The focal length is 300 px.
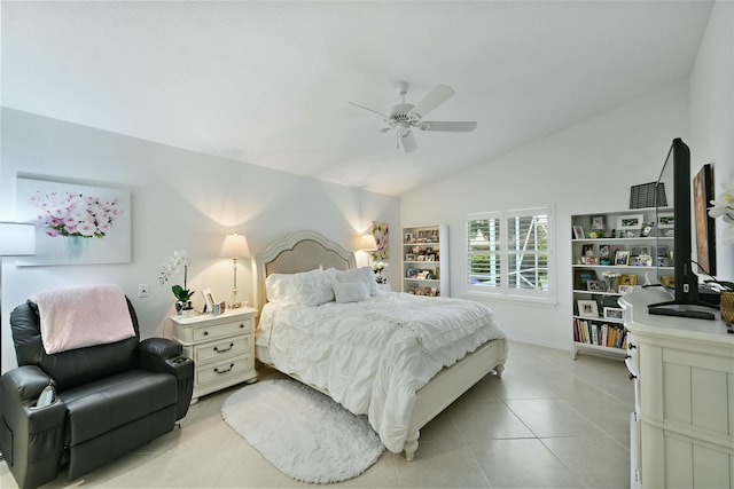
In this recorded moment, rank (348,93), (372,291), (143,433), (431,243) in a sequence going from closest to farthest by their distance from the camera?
(143,433)
(348,93)
(372,291)
(431,243)

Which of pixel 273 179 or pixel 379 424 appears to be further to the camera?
pixel 273 179

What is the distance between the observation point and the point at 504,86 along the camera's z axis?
2906 millimetres

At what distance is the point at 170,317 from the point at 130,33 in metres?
2.36

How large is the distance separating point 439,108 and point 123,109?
293 cm

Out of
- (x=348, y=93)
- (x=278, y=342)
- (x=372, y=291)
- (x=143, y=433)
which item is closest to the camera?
(x=143, y=433)

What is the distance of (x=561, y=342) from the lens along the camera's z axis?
423 cm

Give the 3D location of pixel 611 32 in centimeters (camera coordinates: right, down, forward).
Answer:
(198, -171, 239)

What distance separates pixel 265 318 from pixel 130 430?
1.56 m

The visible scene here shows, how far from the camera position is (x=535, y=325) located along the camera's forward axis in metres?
4.46

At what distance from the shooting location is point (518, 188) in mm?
4602

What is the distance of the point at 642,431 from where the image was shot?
45.5 inches

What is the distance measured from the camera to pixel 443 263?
17.3ft

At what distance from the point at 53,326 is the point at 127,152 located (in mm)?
1628

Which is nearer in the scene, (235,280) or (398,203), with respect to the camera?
(235,280)

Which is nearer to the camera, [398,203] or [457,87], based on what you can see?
[457,87]

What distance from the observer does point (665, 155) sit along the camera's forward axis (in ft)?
11.6

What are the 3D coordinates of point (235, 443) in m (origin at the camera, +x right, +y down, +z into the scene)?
(-0.99, 1.50, 2.23)

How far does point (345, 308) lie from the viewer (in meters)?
3.09

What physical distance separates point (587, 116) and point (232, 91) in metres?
4.32

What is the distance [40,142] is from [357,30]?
2708 mm

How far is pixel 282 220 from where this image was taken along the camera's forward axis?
408 centimetres

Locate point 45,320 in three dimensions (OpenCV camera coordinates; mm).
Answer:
(-2337, 550, 2152)
